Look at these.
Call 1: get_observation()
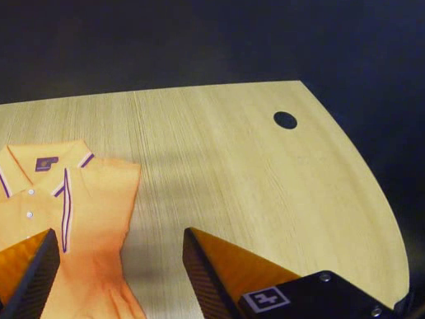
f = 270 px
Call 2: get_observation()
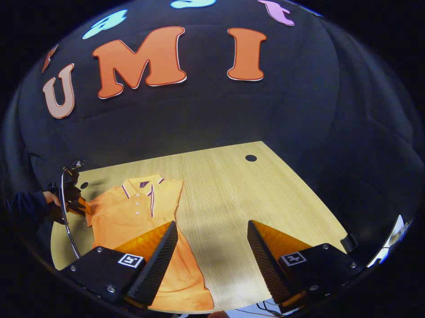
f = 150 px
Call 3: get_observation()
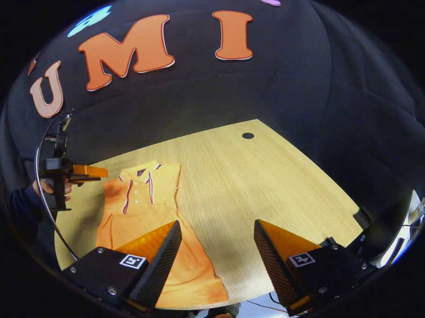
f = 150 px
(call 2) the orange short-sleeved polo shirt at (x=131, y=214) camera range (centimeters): 39.4
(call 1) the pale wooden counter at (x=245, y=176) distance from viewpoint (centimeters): 43.9
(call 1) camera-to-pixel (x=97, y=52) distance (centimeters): 38.7
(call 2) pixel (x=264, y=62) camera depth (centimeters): 41.0
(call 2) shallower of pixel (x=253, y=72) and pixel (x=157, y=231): pixel (x=157, y=231)
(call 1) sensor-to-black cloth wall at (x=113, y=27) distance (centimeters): 34.6
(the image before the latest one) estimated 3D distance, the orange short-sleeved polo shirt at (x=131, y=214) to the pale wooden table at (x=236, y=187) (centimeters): 36.3
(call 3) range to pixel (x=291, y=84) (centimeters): 52.9
